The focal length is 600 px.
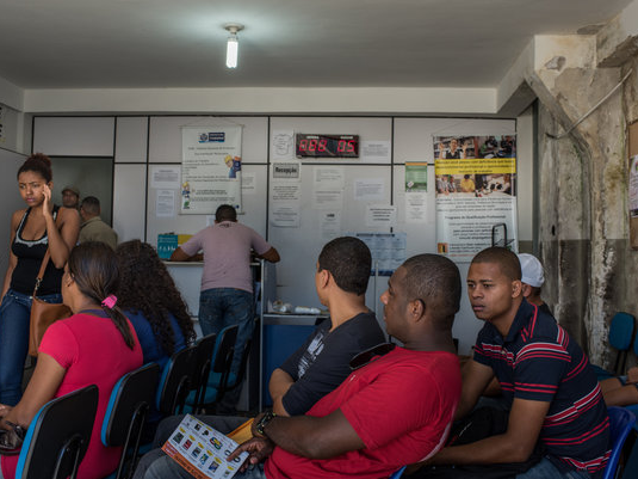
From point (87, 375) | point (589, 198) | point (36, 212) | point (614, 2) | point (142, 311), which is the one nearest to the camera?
point (87, 375)

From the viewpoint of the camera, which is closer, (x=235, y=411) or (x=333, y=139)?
(x=235, y=411)

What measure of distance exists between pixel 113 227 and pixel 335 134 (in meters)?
2.63

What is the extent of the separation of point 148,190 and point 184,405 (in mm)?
4088

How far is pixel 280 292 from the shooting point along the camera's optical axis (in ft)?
21.0

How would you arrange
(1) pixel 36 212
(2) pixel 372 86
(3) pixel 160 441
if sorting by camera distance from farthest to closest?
(2) pixel 372 86 > (1) pixel 36 212 > (3) pixel 160 441

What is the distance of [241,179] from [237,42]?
2.00 m

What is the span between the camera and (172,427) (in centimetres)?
230

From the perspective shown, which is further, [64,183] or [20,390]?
[64,183]

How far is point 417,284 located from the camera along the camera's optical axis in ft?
5.43

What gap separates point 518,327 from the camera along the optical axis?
1.87 meters

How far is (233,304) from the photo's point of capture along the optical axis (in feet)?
15.0

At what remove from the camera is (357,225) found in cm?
640

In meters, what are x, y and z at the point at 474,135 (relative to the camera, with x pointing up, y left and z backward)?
(1.11, -1.65, -6.34)

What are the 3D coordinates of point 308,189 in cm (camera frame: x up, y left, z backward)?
(54, 12, -643)

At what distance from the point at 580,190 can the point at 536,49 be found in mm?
1174

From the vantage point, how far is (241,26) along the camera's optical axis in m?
4.48

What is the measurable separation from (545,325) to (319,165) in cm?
477

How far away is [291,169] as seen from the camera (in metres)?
6.43

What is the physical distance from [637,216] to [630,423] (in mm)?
2662

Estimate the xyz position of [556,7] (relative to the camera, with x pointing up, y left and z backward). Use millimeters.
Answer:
(1557, -1597, -3990)

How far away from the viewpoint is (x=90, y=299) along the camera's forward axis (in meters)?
2.07
